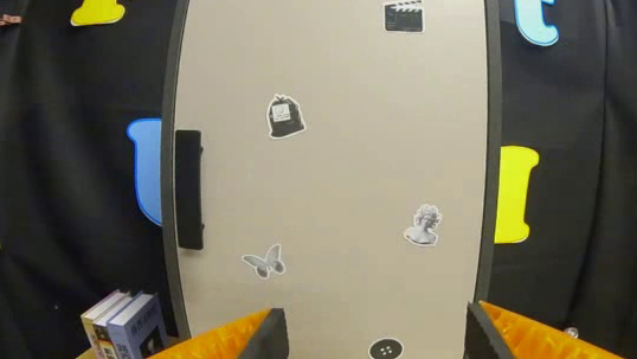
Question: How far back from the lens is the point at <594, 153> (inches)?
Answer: 39.5

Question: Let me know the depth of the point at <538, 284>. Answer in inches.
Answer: 40.9

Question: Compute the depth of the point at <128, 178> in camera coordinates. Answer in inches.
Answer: 35.5

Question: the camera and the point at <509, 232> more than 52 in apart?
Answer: no

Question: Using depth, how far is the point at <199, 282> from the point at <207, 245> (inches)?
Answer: 2.2

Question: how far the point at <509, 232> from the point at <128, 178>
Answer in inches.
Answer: 41.1

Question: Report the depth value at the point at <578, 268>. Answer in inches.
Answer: 40.9

